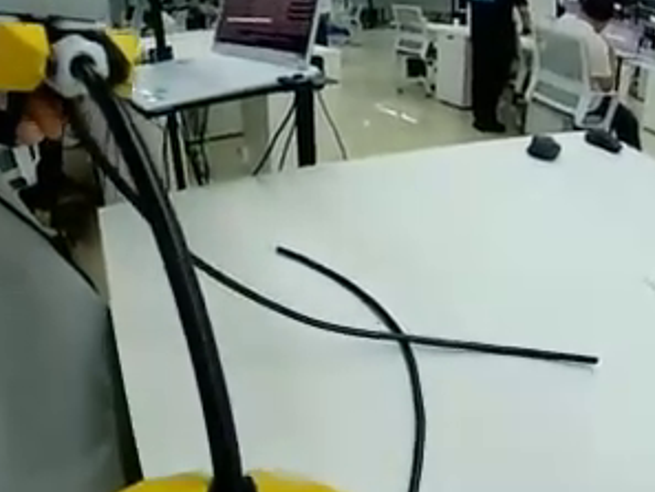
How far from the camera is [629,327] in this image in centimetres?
40.8

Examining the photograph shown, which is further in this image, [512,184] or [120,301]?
[512,184]

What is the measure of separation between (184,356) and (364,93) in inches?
178.33

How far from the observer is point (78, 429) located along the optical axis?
267 millimetres

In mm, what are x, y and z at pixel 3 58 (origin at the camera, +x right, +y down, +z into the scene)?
(-129, -81, 146)

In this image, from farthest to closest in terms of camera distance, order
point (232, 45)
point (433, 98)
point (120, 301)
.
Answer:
point (433, 98), point (232, 45), point (120, 301)

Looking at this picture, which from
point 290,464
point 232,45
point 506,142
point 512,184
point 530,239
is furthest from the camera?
point 506,142

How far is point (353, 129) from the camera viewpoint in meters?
3.518

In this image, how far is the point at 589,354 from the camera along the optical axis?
1.234ft

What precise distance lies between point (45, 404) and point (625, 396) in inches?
17.89

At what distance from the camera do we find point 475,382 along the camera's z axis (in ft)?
1.147

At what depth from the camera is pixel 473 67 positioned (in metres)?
3.474

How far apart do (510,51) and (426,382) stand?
3619mm

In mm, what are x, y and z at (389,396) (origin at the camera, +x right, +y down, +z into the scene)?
(49, 111, 336)

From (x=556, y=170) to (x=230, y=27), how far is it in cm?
66.4

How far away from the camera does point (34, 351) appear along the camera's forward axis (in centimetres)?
26.8

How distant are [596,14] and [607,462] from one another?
2.961 m

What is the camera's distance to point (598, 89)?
2298mm

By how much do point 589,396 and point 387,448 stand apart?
0.186 meters

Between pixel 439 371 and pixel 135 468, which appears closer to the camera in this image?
pixel 135 468

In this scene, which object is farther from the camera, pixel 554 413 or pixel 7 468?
pixel 554 413

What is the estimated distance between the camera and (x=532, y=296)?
0.451 metres

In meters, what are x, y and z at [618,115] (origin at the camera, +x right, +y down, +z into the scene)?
(1.894, -0.826, 2.468)
